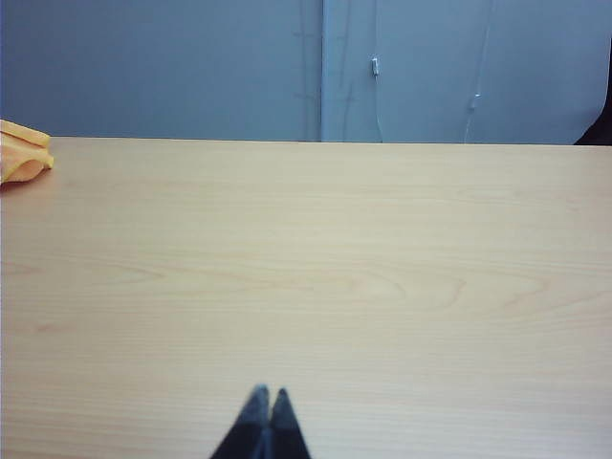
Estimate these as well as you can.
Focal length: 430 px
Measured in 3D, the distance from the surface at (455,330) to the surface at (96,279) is 31.2 cm.
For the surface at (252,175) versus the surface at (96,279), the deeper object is the surface at (252,175).
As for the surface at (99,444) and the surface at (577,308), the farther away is the surface at (577,308).
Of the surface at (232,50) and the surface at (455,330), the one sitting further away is the surface at (232,50).
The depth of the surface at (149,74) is 183.4 cm.
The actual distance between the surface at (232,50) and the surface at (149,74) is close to 36.3 cm.
